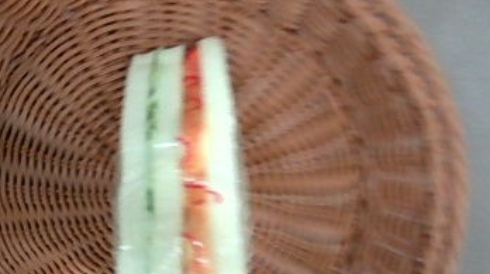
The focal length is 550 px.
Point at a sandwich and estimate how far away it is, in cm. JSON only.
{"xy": [182, 222], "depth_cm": 21.7}
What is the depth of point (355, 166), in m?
0.294
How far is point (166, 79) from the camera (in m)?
0.255
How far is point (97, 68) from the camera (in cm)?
29.1
